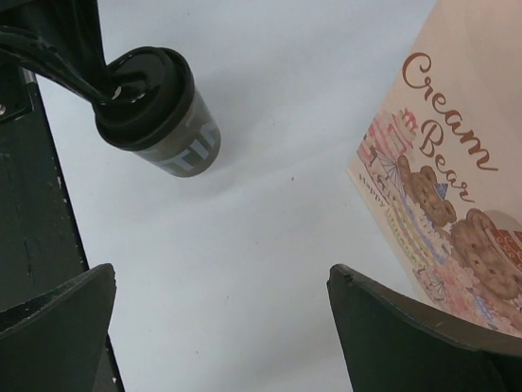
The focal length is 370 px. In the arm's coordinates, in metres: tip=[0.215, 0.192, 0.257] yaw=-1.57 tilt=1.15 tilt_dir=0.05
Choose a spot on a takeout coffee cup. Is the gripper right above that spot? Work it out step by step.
Takeout coffee cup: pixel (165, 117)
Spot straight below the gripper: (251, 304)
Gap right in the image ≈ -0.052 m
Gap up in the image ≈ 0.126 m
Image right, in the arm's axes = (cos(yaw), sin(yaw)) = (cos(-1.57), sin(-1.57)) = (0.001, -1.000)
Image up, in the arm's axes = (-sin(yaw), cos(yaw)) = (1.000, 0.001)
Move = gap right * image right + gap up * image up = -0.052 * (0.001, -1.000) + 0.126 * (1.000, 0.001) = (0.126, 0.052) m
Target = tip + move = (0.215, 0.192) + (0.126, 0.052) = (0.341, 0.244) m
Distance to move = sqrt(0.126^2 + 0.052^2) = 0.136 m
Lined up (within 0.02 m)? 0.136 >= 0.02, so no
